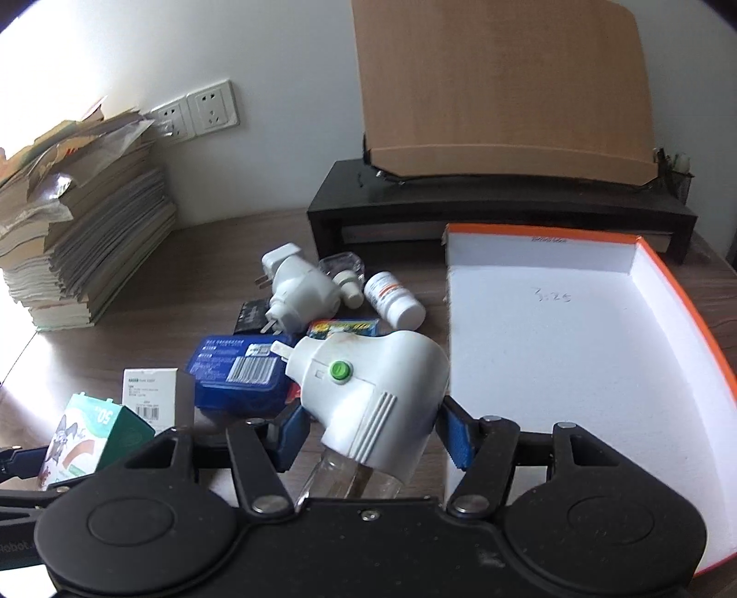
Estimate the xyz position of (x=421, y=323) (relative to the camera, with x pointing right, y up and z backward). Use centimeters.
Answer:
(4.4, -0.1, -29.3)

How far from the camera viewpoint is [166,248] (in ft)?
1.704

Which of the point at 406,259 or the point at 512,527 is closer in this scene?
the point at 512,527

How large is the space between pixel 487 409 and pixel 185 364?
27.2 centimetres

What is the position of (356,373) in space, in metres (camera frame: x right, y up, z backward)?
(-0.005, -0.017, -0.117)

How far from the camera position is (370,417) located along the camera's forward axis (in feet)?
0.352

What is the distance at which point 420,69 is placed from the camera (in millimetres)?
307

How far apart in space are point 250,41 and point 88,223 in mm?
363

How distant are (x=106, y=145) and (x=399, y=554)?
0.565 metres

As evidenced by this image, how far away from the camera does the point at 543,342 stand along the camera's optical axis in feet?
0.855

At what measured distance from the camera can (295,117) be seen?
1.498 feet

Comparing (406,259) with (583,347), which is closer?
(583,347)

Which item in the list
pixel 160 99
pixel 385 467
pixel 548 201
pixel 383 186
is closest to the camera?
pixel 385 467

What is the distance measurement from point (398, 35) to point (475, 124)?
0.461 feet

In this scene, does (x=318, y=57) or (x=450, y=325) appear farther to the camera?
(x=318, y=57)

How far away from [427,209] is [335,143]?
255 millimetres

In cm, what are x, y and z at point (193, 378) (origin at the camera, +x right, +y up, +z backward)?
(-13.2, -4.2, -23.0)

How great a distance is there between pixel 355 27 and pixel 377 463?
16.82 inches

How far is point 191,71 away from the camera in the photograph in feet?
1.294

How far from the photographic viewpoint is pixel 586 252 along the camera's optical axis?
0.312 m

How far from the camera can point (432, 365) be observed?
117mm

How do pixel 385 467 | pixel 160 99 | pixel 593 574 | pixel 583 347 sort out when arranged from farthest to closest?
pixel 160 99 → pixel 583 347 → pixel 385 467 → pixel 593 574

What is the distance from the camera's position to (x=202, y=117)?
44.7 centimetres
